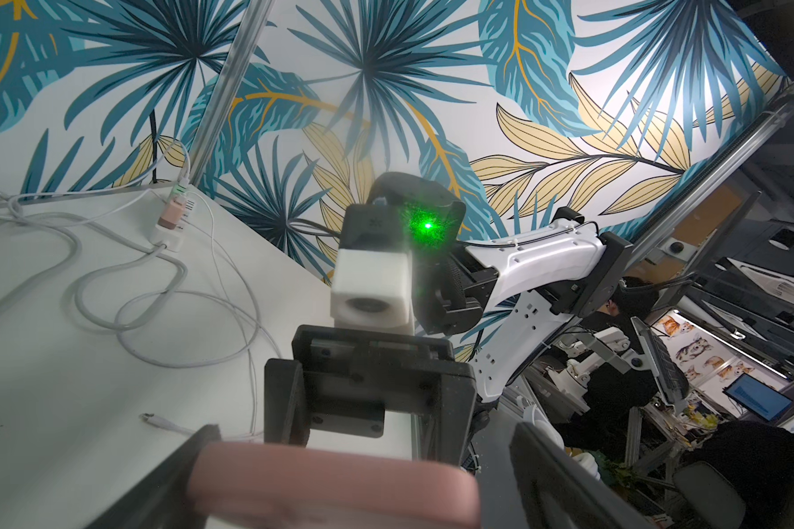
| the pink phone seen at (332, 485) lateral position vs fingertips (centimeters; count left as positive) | 0.8 |
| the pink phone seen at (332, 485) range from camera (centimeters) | 6.8 |
